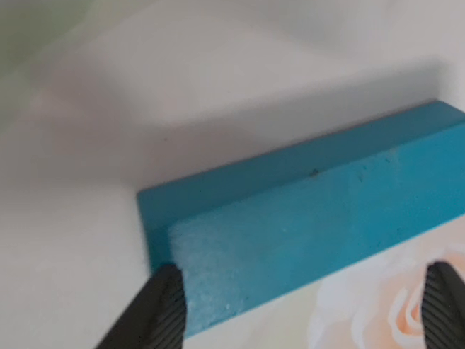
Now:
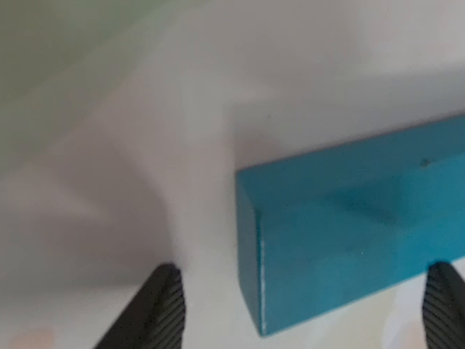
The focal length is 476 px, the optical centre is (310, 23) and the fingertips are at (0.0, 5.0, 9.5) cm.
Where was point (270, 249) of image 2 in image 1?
[178, 262]
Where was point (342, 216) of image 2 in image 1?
[239, 227]
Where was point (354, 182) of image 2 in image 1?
[251, 195]
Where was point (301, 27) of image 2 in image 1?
[191, 55]
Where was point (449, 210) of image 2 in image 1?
[348, 215]
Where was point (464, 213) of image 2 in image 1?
[365, 216]
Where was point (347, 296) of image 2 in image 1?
[253, 301]
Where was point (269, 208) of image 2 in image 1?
[172, 225]
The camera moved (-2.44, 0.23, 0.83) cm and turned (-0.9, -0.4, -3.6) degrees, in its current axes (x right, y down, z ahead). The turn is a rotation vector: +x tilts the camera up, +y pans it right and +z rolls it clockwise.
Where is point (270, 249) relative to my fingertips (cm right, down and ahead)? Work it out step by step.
In image 1: (178, 262)
Lens distortion: small
With the camera's turn undone = (178, 262) rotated by (0.9, 0.4, 3.6) degrees = (168, 244)
Parallax in x = 168 - 270 = -102 px
Pixels from centre = 168 - 310 = -142 px
Depth = (focal length * move right - pixels from centre * move ahead) / parallax = (476 * (-2.44) - (-142) * 0.83) / (-102) = (-1161.44 - (-117.86)) / (-102) = -1043.58 / (-102) = 10.2 cm
Right of the camera ~ -0.9 cm
Down from the camera ~ 4.5 cm
From the fingertips = (right, down, depth) - fingertips = (-0.9, 4.5, 10.2) - (0.0, 5.0, 9.5) = (-0.9, -0.5, 0.7) cm
Would closing now pinch that exact spot? maybe
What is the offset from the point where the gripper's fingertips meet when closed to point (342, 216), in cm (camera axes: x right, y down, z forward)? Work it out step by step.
In image 1: (239, 227)
Lens distortion: small
With the camera's turn undone = (239, 227) rotated by (0.9, 0.4, 3.6) degrees = (231, 213)
Parallax in x = 231 - 342 = -111 px
Pixels from centre = 231 - 310 = -79 px
Depth = (focal length * move right - pixels from centre * move ahead) / parallax = (476 * (-2.44) - (-79) * 0.83) / (-111) = (-1161.44 - (-65.57)) / (-111) = -1095.87 / (-111) = 9.9 cm
Right of the camera ~ 0.7 cm
Down from the camera ~ 3.7 cm
From the fingertips = (right, down, depth) - fingertips = (0.7, 3.7, 9.9) - (0.0, 5.0, 9.5) = (0.7, -1.3, 0.4) cm
Would closing now pinch that exact spot? maybe
